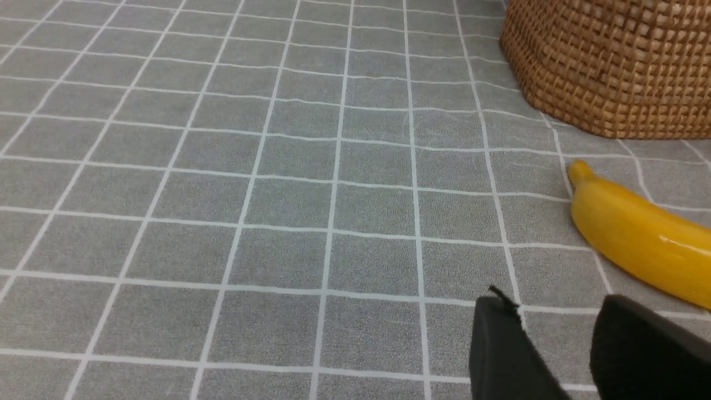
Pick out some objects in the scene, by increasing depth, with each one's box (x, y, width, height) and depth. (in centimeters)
yellow banana: [568, 160, 143, 149]; 23.6 cm
brown wicker basket: [500, 0, 211, 139]; 30.7 cm

